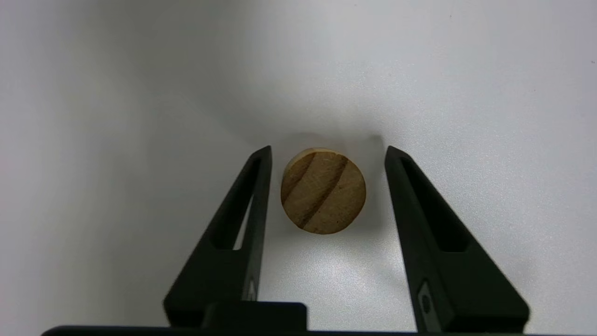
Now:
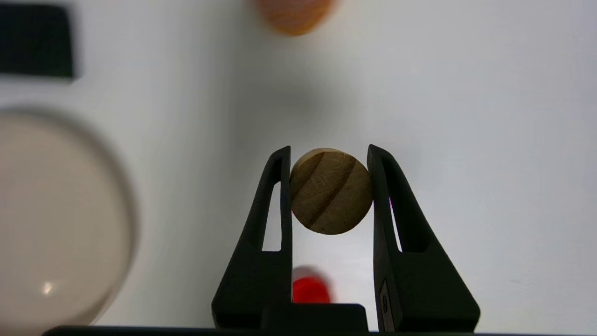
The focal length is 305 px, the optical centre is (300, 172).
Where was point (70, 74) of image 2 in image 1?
out of view
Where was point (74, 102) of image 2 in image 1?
out of view
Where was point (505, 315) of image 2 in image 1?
out of view
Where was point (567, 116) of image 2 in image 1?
[432, 159]
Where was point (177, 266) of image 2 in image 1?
out of view
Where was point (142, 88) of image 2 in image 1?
out of view
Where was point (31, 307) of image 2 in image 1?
out of view
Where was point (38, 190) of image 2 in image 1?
out of view
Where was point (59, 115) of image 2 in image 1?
out of view
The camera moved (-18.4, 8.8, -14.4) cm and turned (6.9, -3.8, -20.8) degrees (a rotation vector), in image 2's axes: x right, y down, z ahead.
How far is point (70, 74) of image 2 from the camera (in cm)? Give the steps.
In image 1: out of view, so can't triangulate
Depth ≈ 29.2 cm
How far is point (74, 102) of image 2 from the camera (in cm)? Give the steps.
In image 1: out of view, so can't triangulate
Depth ≈ 29.2 cm
